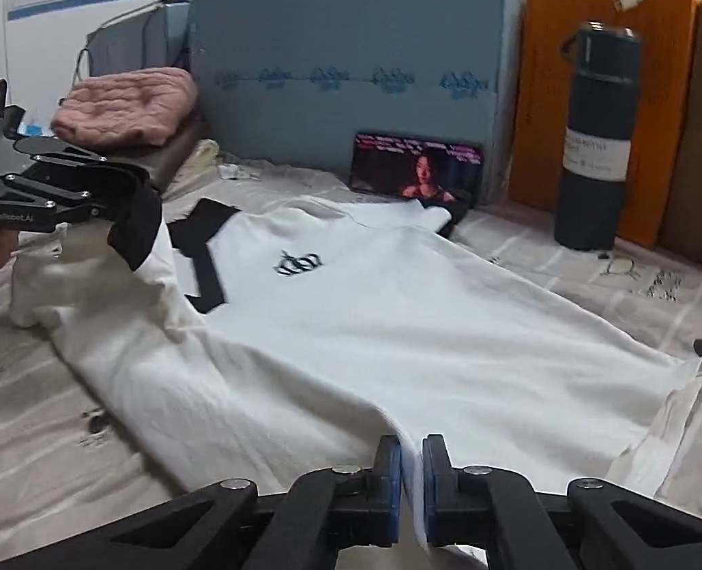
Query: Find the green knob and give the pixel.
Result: I don't see a green knob.
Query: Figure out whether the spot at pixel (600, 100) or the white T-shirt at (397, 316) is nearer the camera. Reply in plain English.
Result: Of the white T-shirt at (397, 316) and the spot at pixel (600, 100), the lower depth value goes to the white T-shirt at (397, 316).
